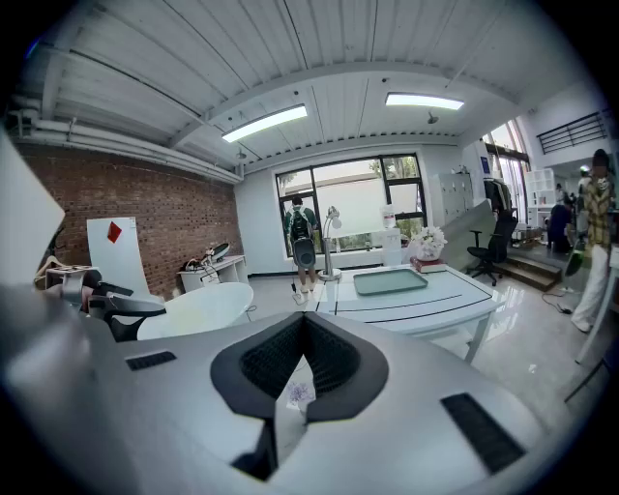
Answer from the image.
Is pixel <284, 287> more than 20 ft from where the picture was taken? Write 1 for yes and 0 for no.
0
What's the camera's distance to the plate located at <390, 281>?
Roughly 2.2 ft
From the camera, how far is pixel <344, 240>?
Roughly 11.3 ft
farther from camera: pixel <384, 265> or pixel <295, 271>?
Pixel <295, 271>
Please compute the straight-line distance between pixel <332, 153> and the plate located at <390, 281>.
Roughly 10.5 ft
Which of pixel <332, 153> and pixel <369, 113> is at the front, depth-wise?
Pixel <369, 113>
From where this photo was taken, how far away is pixel <297, 143>?
Roughly 9.0 ft
